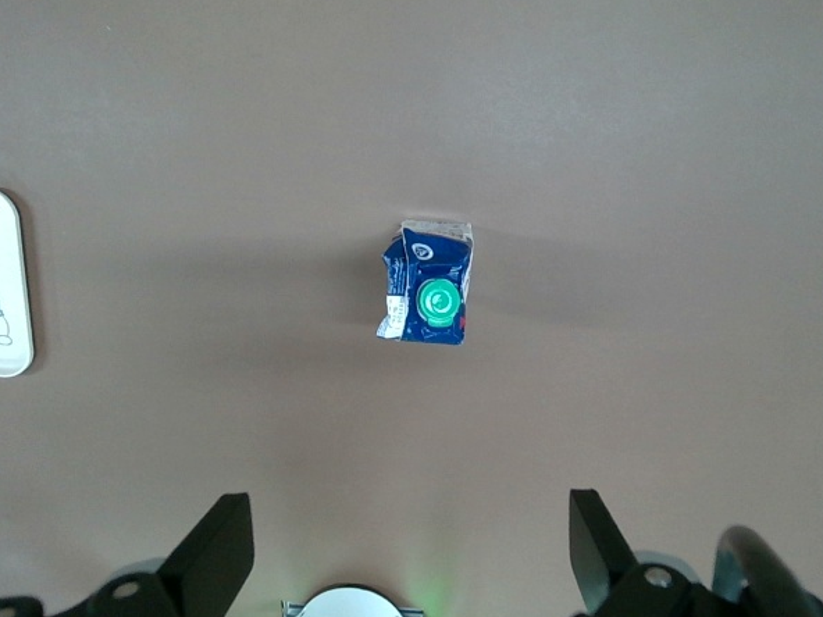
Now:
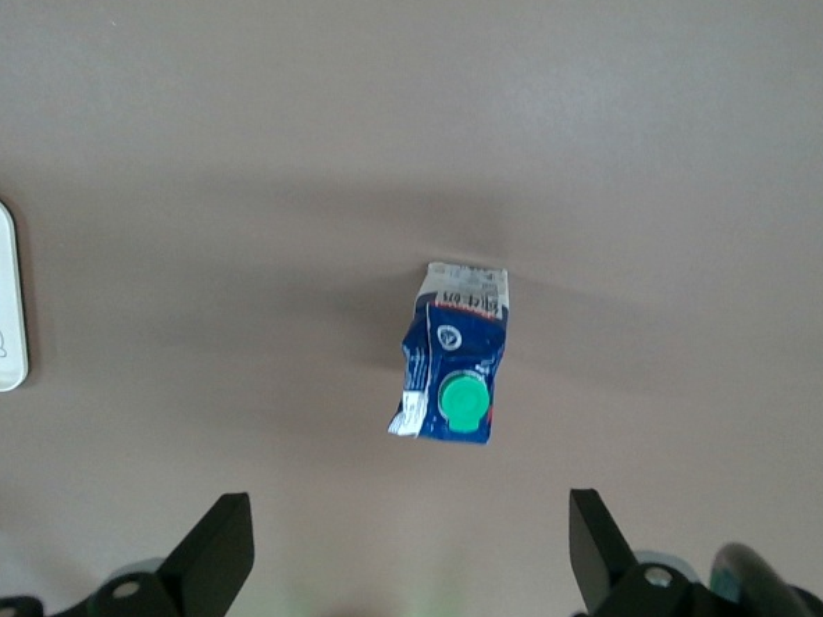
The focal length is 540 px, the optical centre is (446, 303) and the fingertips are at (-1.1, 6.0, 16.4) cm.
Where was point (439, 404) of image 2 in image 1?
[418, 307]
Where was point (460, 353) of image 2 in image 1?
[433, 261]
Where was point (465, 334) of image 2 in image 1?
[435, 249]
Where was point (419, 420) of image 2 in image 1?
[401, 322]
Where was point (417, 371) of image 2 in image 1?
[397, 277]
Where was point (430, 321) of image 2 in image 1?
[405, 239]
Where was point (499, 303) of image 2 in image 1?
[464, 235]
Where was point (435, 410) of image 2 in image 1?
[415, 313]
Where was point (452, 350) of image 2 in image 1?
[426, 260]
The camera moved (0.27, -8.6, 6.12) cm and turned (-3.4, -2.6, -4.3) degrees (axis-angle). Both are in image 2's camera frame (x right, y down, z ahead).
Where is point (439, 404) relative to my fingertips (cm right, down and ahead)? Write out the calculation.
In image 1: (418, 307)
Lens distortion: small
With the camera's turn undone = (418, 307) rotated by (3.4, 2.6, 4.3) degrees = (443, 274)
Parallax in y = 274 - 404 = -130 px
Pixels from centre = 274 - 303 = -29 px
Depth = (focal length * move down - pixels from centre * move ahead) / parallax = (540 * (-8.6) - (-29) * 6.12) / (-130) = (-4644 - (-177.48)) / (-130) = -4466.52 / (-130) = 34.4 cm
Right of the camera = (x - centre x) * depth / focal length = (439 - 446) * 34.4 / 540 = -0.4 cm
Down from the camera = (y - centre y) * depth / focal length = (404 - 303) * 34.4 / 540 = 6.4 cm
Offset = (right, down, depth) - fingertips = (-0.4, 6.4, 34.4) - (-1.1, 6.0, 16.4) = (0.7, 0.4, 18.0) cm
Is that point where the fingertips would close? no
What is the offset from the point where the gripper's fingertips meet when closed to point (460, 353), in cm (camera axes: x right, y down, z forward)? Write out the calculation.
In image 1: (433, 261)
Lens distortion: small
With the camera's turn undone = (433, 261) rotated by (3.4, 2.6, 4.3) degrees = (462, 229)
Parallax in y = 229 - 353 = -124 px
Pixels from centre = 229 - 303 = -74 px
Depth = (focal length * move down - pixels from centre * move ahead) / parallax = (540 * (-8.6) - (-74) * 6.12) / (-124) = (-4644 - (-452.88)) / (-124) = -4191.12 / (-124) = 33.8 cm
Right of the camera = (x - centre x) * depth / focal length = (460 - 446) * 33.8 / 540 = 0.9 cm
Down from the camera = (y - centre y) * depth / focal length = (353 - 303) * 33.8 / 540 = 3.1 cm
Offset = (right, down, depth) - fingertips = (0.9, 3.1, 33.8) - (-1.1, 6.0, 16.4) = (2.0, -2.9, 17.4) cm
Is that point where the fingertips would close? no
